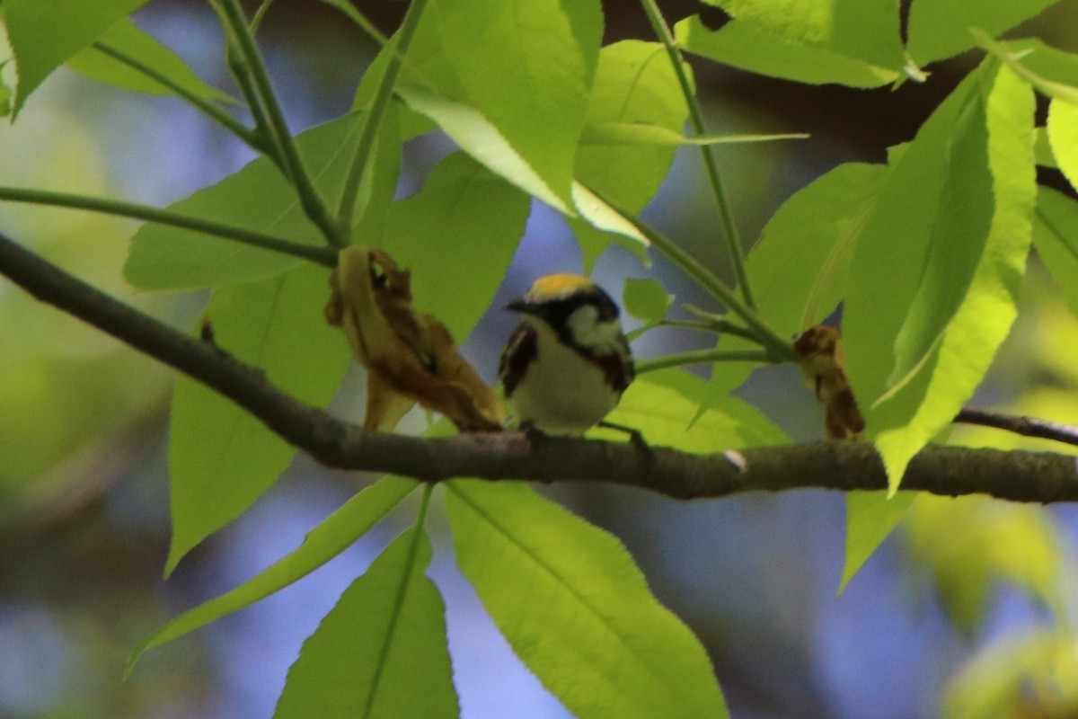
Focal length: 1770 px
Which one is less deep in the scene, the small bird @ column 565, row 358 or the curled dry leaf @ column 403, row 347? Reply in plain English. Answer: It's the curled dry leaf.
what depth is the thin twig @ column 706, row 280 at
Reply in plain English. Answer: About 45.8 centimetres from the camera.
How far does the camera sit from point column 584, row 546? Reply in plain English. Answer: That's 45.3 centimetres.
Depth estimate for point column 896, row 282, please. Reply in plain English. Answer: That's 39.9 centimetres.
